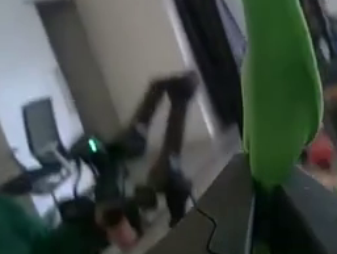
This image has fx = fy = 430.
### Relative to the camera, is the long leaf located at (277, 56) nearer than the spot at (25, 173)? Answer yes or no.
yes

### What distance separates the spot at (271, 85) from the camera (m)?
0.086 m

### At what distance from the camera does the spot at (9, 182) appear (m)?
4.017 m

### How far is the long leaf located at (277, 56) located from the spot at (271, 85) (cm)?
0.6 cm

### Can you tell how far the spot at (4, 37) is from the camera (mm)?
4386 mm

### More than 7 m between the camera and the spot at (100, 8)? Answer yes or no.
no

